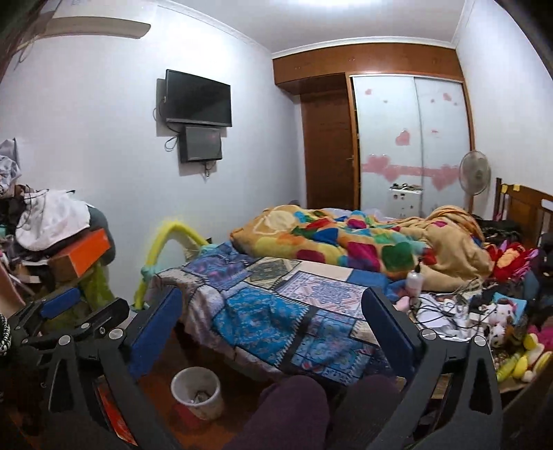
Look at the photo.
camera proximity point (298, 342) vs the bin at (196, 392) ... point (298, 342)
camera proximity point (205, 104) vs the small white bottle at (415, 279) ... the small white bottle at (415, 279)
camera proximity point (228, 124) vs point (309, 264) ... point (309, 264)
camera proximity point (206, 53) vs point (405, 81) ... point (206, 53)
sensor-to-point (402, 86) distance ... 1.71 meters
